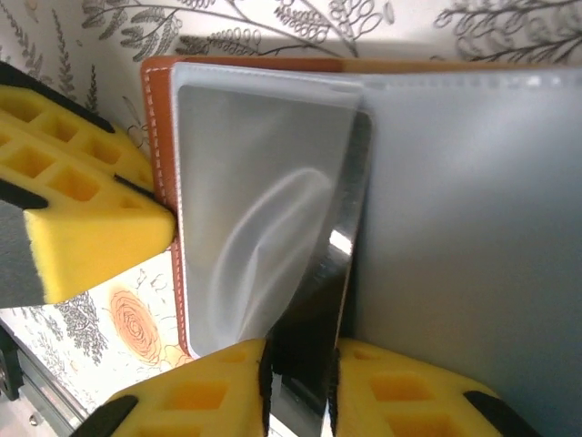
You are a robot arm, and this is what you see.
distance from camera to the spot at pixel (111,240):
99 millimetres.
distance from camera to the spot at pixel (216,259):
99 millimetres.
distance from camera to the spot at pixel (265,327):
91 millimetres.
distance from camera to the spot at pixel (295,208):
77 millimetres.
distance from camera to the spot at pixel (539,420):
61 millimetres.
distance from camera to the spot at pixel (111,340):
183 millimetres.
